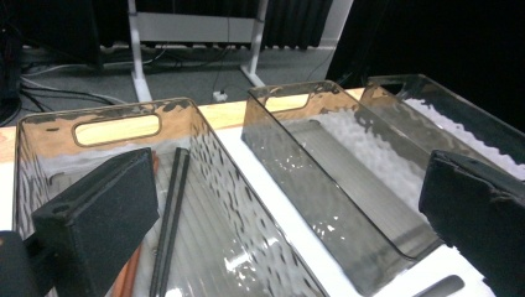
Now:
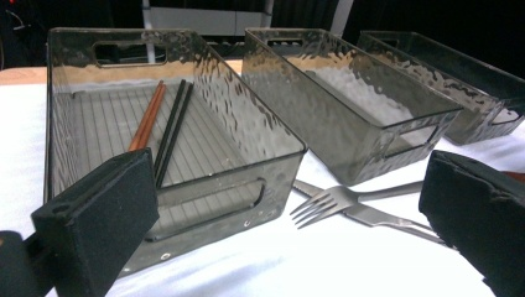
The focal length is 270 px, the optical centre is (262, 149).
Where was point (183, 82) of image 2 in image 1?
[179, 151]
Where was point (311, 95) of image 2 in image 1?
[327, 191]
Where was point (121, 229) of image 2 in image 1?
on the gripper
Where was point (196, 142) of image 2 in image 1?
[196, 245]
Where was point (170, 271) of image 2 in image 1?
out of view
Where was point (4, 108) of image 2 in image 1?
out of view
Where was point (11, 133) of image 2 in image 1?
out of view
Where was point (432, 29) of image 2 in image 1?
[428, 46]
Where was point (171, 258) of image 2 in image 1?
out of view
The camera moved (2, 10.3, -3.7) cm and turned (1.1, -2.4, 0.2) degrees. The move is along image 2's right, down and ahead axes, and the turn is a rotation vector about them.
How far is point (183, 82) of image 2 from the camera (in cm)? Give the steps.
Match in image 1: (179, 151)
Lens distortion: small
Without the rotation = (179, 151) rotated by (-1.1, 2.4, -0.2) degrees = (191, 156)
Parallax in y = 156 - 82 = 74 px
Pixels from centre = 156 - 149 = 7 px
Depth = (focal length × move down - pixels from centre × move ahead) / parallax = (270 × 10.3 - 7 × (-3.7)) / 74 = (2781 - (-25.9)) / 74 = 2806.9 / 74 = 37.9 cm
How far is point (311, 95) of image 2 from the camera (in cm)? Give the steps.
Match in image 1: (327, 191)
Lens distortion: small
Without the rotation = (327, 191) rotated by (-1.1, 2.4, -0.2) degrees = (339, 197)
Parallax in y = 197 - 95 = 102 px
Pixels from centre = 197 - 149 = 48 px
Depth = (focal length × move down - pixels from centre × move ahead) / parallax = (270 × 10.3 - 48 × (-3.7)) / 102 = (2781 - (-177.6)) / 102 = 2958.6 / 102 = 29.0 cm
